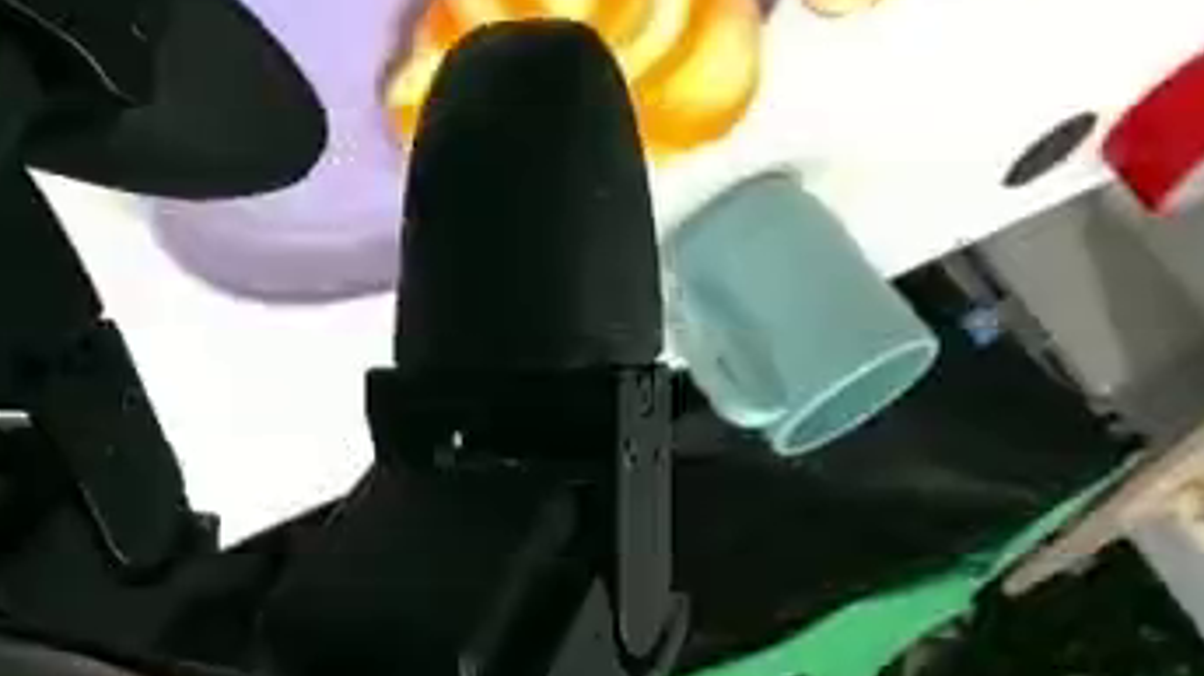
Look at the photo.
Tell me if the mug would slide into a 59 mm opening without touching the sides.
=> No
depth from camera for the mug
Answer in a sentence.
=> The camera sees the mug at a depth of 534 mm.
